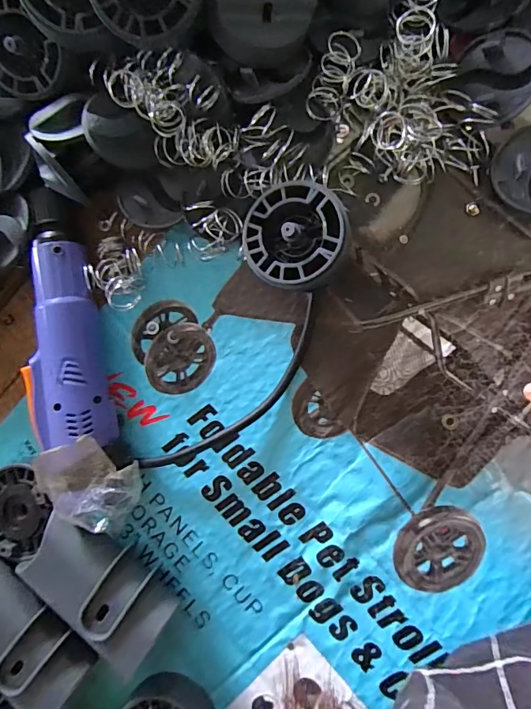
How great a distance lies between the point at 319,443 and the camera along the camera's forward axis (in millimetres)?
309

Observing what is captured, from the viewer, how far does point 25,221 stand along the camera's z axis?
311 millimetres

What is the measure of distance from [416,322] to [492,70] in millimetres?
165

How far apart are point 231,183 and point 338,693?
1.125 ft

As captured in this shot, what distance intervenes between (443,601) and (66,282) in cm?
32.4

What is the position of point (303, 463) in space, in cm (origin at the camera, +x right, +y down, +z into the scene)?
(2.5, 7.2, 31.0)

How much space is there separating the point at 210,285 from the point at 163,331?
50 millimetres

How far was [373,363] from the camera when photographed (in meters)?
0.300

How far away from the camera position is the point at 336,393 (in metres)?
0.304

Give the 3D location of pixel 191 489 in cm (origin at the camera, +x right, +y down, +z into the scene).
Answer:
(-5.2, 9.3, 32.7)

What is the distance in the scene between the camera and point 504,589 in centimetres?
29.0

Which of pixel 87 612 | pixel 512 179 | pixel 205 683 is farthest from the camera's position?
pixel 205 683

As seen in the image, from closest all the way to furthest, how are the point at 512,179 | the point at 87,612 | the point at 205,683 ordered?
1. the point at 512,179
2. the point at 87,612
3. the point at 205,683

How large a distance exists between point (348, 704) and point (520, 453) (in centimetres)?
19.3

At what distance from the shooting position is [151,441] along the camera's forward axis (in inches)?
13.19

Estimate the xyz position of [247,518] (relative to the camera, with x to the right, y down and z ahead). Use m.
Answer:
(-0.012, 0.111, 0.322)

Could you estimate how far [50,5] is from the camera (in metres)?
0.249

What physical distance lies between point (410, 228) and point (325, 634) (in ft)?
0.898

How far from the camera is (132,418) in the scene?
0.335 meters

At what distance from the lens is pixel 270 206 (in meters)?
0.266

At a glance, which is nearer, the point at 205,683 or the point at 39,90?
the point at 39,90

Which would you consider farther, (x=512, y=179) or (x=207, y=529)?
(x=207, y=529)
